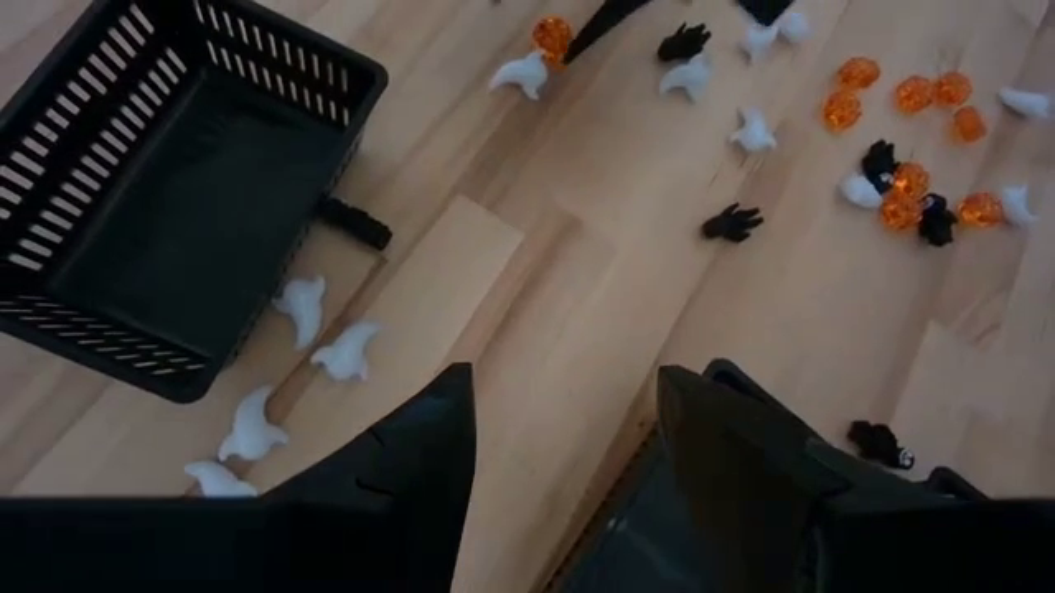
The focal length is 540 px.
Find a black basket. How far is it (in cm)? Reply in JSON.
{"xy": [185, 117], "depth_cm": 25.9}
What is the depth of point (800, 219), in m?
0.321
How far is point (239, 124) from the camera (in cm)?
26.4
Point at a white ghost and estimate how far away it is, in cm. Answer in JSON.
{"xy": [342, 356], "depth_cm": 24.7}
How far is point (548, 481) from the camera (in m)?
0.258
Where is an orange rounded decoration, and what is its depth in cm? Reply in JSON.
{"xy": [859, 73], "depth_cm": 34.6}
